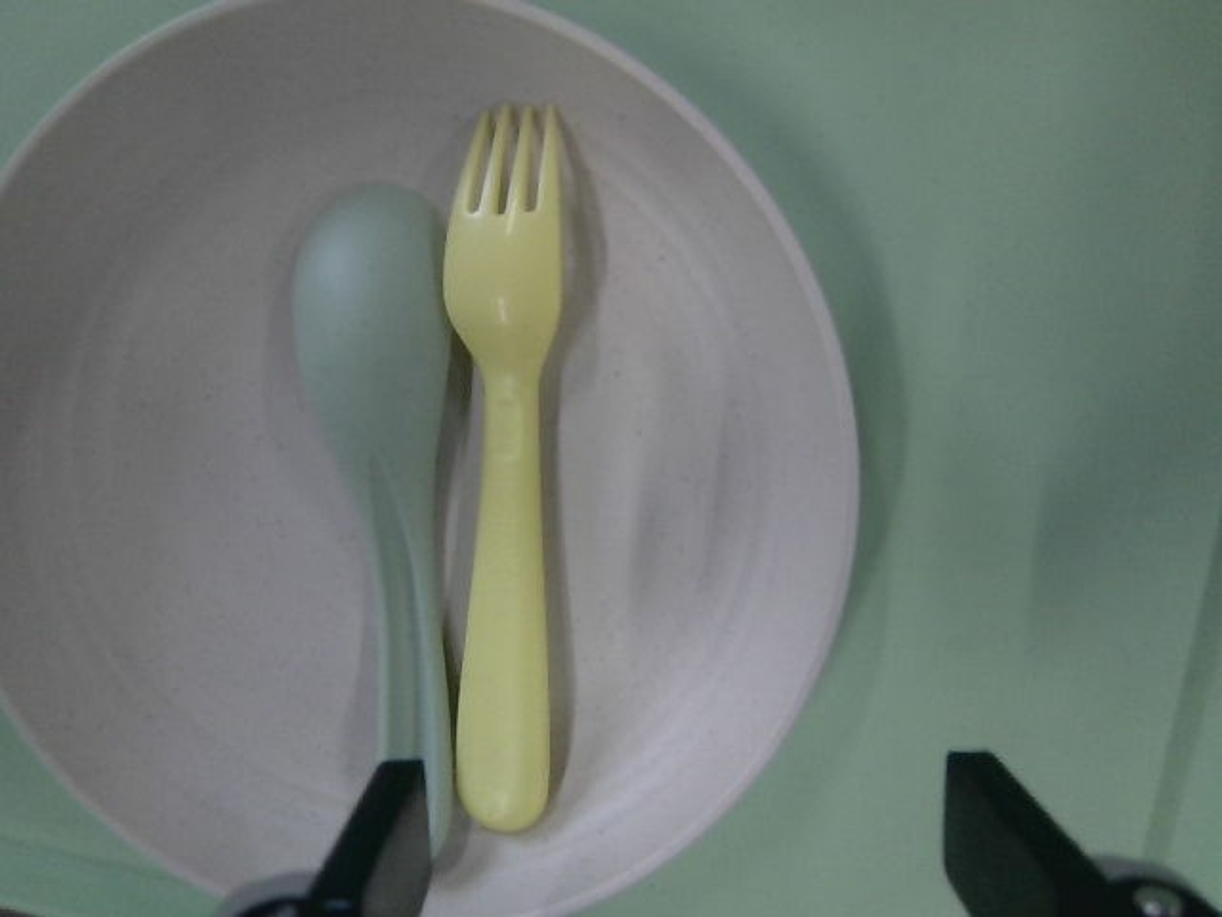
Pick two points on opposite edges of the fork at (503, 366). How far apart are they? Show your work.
Physical size ≈ 16.0 cm
Edges: (503, 106), (503, 830)
Size in the image = 830 − 106 = 724 px
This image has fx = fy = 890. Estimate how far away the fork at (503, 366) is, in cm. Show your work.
Distance = focal length × physical size ÷ size in the image = 890 × 16.0 ÷ 724 = 19.7 cm
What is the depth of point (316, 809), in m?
0.218
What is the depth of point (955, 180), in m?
0.187
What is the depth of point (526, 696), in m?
0.196
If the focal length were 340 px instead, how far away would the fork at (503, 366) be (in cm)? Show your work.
Distance = focal length × physical size ÷ size in the image = 340 × 16.0 ÷ 724 = 7.5 cm
